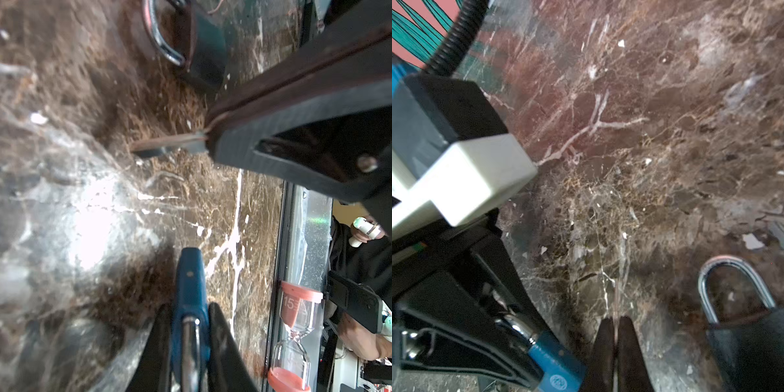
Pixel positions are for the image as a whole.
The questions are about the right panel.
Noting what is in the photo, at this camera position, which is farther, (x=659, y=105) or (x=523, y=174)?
(x=659, y=105)

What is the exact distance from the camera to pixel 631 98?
5.95 inches

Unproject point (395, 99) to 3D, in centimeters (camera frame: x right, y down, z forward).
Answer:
(-6.2, -3.0, 8.1)

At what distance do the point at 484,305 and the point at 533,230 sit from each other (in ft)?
0.265

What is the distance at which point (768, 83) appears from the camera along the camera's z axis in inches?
3.68

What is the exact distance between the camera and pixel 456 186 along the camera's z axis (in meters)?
0.082

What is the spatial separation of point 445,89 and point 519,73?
0.236 m

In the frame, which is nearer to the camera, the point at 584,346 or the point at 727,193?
the point at 727,193

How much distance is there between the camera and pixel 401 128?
0.083m

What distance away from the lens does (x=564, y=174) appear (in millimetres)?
188

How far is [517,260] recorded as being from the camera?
0.213 m

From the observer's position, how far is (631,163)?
14.0cm

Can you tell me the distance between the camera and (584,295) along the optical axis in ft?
0.482

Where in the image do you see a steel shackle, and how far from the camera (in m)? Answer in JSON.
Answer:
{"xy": [702, 289], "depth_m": 0.089}

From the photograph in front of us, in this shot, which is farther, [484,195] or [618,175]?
[618,175]

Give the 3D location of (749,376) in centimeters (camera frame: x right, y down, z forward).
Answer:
(5.8, 6.0, 6.9)

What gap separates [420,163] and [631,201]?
0.100 metres

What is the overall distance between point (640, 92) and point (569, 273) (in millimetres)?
128
